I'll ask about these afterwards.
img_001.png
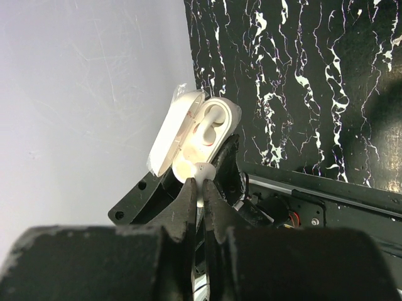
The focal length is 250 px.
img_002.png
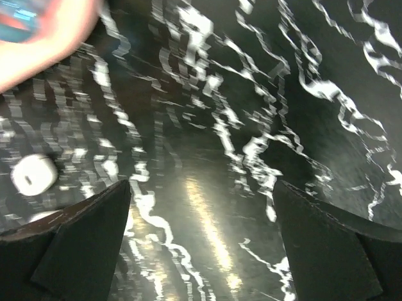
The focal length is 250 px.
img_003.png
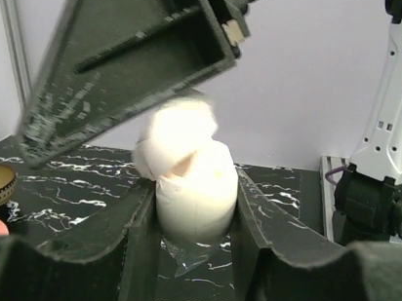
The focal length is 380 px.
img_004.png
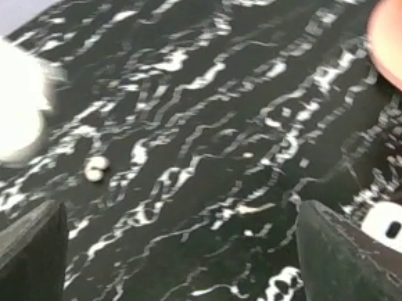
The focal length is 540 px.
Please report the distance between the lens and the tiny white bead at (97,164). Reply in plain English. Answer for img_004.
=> 24.0in, roughly.
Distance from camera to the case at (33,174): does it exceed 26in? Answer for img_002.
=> no
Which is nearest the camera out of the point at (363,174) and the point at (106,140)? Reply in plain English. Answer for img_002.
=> Closer: the point at (363,174)
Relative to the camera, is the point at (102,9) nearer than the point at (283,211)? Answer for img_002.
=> no
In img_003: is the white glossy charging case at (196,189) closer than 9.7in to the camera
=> yes
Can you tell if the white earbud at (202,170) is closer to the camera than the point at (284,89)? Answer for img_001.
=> yes
